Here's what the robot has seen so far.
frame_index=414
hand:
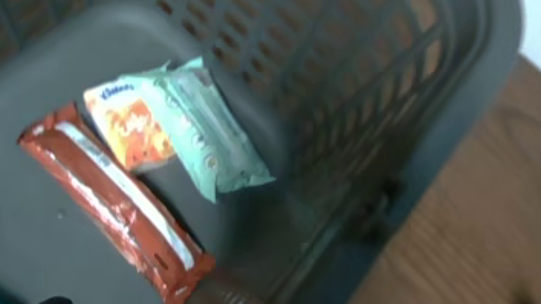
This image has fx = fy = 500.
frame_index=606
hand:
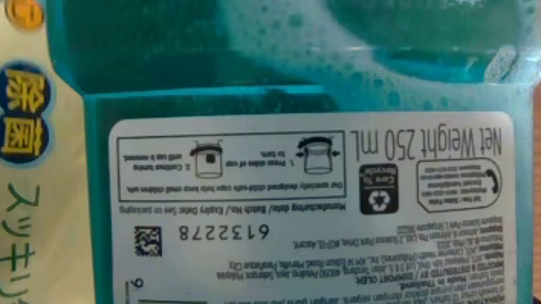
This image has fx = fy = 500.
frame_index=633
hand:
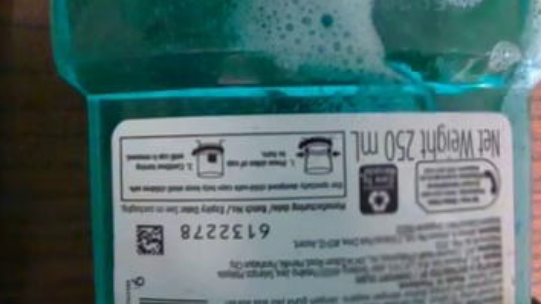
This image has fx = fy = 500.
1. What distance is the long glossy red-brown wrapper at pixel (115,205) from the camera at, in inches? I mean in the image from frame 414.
That's 15.0 inches.
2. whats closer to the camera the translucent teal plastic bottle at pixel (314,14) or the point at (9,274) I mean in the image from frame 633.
The translucent teal plastic bottle at pixel (314,14), I think.
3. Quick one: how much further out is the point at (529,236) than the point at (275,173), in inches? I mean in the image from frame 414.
Close to 3.4 inches.
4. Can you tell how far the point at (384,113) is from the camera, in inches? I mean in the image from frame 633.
About 2.5 inches from the camera.
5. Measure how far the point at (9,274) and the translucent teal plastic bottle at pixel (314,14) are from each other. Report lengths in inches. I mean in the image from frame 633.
It comes to 2.8 inches.
